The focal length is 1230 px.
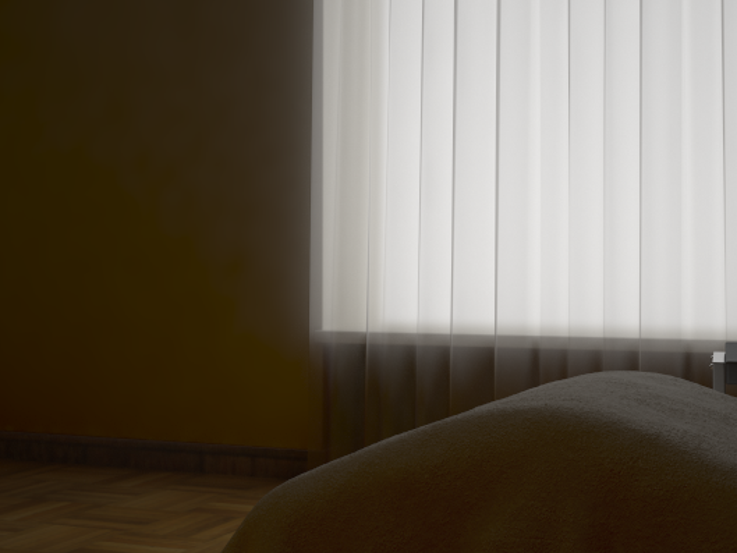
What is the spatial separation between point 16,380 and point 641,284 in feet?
7.54

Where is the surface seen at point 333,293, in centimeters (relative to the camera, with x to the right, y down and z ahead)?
(-11, 5, 381)

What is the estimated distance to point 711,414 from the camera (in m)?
1.85

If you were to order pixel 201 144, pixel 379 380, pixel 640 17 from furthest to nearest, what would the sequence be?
pixel 201 144 > pixel 379 380 > pixel 640 17

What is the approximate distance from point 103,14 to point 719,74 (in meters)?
2.15

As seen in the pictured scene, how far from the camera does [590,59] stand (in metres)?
3.49

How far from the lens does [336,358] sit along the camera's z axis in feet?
12.5

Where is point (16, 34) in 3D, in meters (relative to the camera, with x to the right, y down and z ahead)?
(-1.26, -0.87, 4.46)

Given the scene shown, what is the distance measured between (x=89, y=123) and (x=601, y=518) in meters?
3.12

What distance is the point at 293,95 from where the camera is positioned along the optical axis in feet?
13.1

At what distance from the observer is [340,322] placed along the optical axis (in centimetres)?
381

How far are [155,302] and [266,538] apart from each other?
8.16 ft

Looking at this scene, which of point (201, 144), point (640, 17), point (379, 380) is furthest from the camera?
point (201, 144)

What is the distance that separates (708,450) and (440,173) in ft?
7.10

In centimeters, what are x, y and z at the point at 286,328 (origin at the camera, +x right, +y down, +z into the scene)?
(-26, 16, 401)

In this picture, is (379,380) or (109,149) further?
(109,149)

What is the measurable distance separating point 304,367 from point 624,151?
125 centimetres

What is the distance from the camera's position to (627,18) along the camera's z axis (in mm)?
3447

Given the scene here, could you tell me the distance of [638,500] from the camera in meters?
1.58

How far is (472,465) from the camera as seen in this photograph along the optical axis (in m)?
1.68

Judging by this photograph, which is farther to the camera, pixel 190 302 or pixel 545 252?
pixel 190 302

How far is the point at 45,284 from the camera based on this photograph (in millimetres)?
4416

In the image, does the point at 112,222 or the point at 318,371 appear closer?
the point at 318,371
